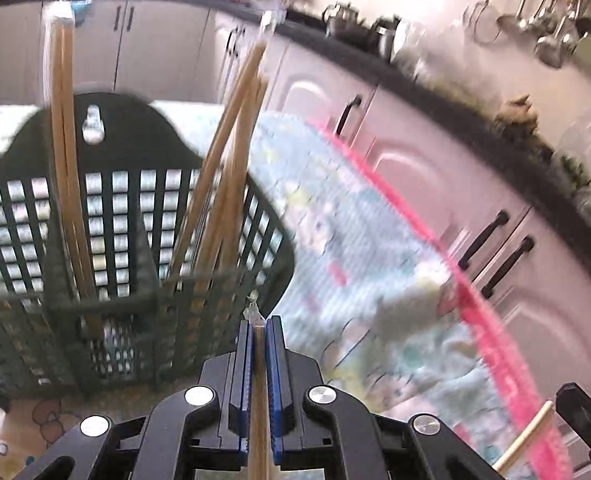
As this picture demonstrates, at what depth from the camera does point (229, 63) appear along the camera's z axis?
119.8 centimetres

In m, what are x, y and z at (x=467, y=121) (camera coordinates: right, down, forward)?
(0.268, -0.181, 0.443)

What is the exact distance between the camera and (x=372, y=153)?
657 millimetres

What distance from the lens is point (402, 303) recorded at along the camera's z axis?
0.31 meters

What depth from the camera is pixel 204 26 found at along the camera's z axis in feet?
4.51

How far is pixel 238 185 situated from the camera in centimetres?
16.4

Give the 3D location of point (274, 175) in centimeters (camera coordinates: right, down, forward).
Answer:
(-2.7, -8.6, 43.6)

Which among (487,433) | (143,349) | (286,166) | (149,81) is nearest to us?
(143,349)

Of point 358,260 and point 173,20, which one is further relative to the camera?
point 173,20

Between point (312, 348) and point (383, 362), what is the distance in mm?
71

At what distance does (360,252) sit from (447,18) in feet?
3.68

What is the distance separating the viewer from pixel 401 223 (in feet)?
1.51

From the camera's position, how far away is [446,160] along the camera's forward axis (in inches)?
20.18

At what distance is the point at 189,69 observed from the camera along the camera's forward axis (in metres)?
1.51

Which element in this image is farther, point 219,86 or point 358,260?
point 219,86

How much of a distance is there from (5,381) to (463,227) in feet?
1.92

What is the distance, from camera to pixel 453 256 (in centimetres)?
51.5

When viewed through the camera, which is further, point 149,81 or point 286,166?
point 149,81

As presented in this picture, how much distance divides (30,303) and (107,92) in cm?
10.0

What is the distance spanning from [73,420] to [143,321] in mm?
96

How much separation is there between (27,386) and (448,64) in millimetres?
747

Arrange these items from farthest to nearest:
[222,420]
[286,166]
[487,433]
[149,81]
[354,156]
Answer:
[149,81]
[354,156]
[286,166]
[487,433]
[222,420]

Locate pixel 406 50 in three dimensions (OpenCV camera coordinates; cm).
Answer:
(21.9, -35.5, 53.1)
